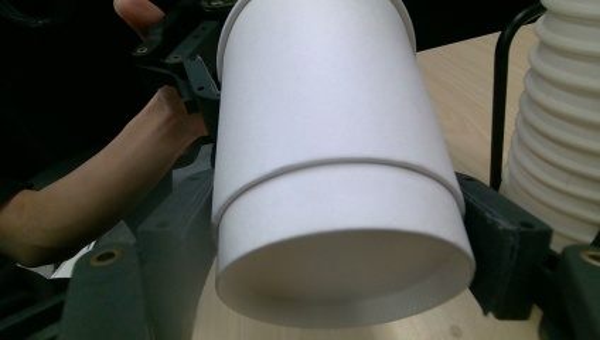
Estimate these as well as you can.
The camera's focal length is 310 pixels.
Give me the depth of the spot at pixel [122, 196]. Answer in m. 0.28 meters or so.
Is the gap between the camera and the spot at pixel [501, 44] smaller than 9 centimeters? No.
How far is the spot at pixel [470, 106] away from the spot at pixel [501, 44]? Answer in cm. Roughly 19 centimeters in a straight line.
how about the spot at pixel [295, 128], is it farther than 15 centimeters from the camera No.
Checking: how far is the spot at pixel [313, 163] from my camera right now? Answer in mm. Depth: 58 millimeters.
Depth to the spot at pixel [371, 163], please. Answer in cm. That's 6 centimeters.
